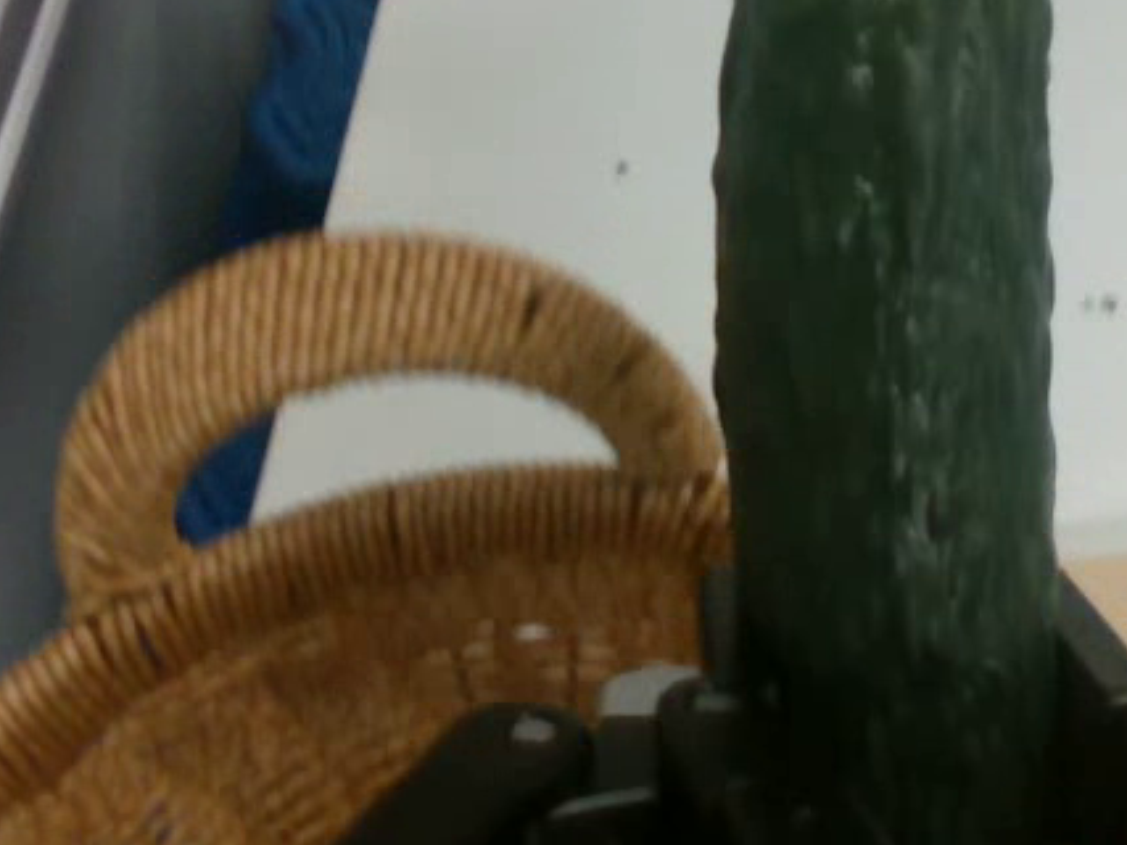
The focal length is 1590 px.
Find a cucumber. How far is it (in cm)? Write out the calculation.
Location: (880, 167)
Edges: (715, 315), (1048, 312)
Apparent size = sqrt((1048 - 715)**2 + (315 - 312)**2) = 333 px
True size ~ 3.0 cm
Depth = focal length * true size / apparent size = 1590 * 3.0 / 333 = 14.3 cm
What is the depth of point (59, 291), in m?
0.634
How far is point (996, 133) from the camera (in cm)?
13.8
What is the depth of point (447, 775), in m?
0.125
